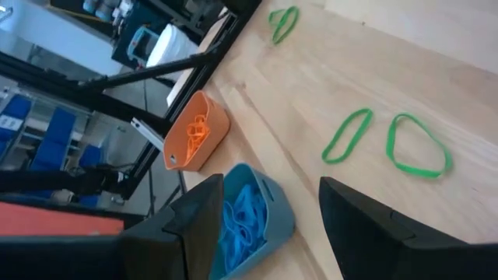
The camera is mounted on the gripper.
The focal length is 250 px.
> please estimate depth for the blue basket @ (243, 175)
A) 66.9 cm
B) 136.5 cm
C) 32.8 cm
C
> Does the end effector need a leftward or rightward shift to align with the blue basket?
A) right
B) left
B
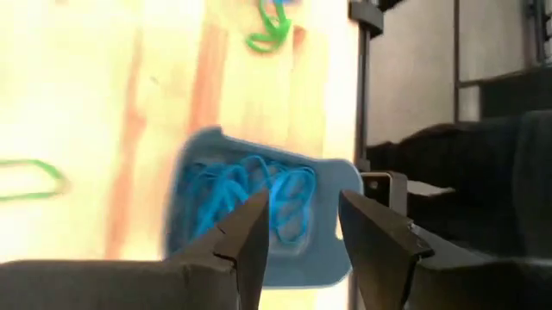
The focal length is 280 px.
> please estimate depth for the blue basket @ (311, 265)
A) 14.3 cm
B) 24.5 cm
B
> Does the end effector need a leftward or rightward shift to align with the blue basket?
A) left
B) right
B
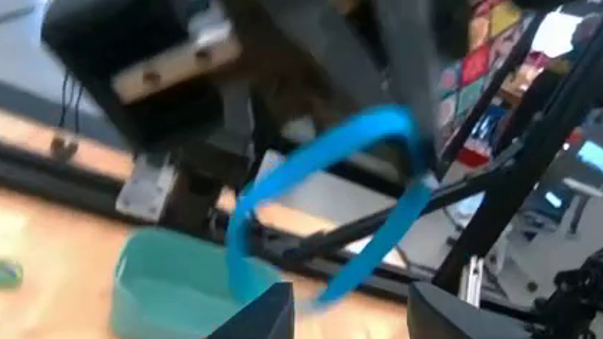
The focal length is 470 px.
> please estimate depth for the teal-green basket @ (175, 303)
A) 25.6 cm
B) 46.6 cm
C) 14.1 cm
B
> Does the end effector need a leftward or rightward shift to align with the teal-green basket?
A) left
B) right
A
